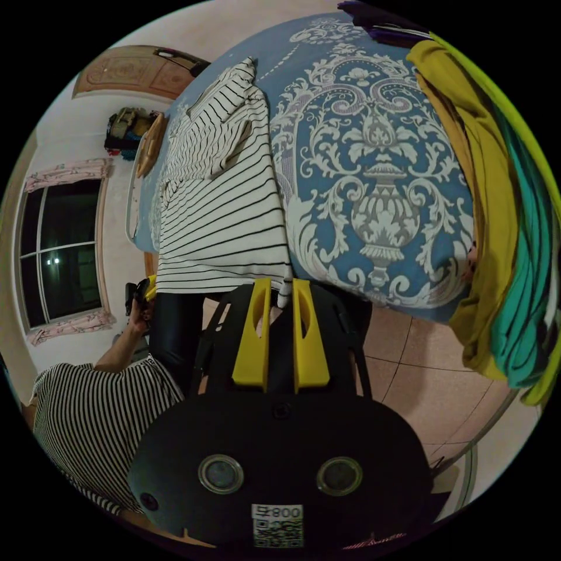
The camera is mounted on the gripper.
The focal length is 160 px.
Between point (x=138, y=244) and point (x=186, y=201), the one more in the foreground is point (x=186, y=201).
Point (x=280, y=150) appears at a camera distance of 11.5 inches.
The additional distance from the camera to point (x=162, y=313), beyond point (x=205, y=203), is 5.1 inches.
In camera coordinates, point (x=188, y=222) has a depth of 20.7 inches.
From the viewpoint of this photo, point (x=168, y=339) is 21.3 inches away.
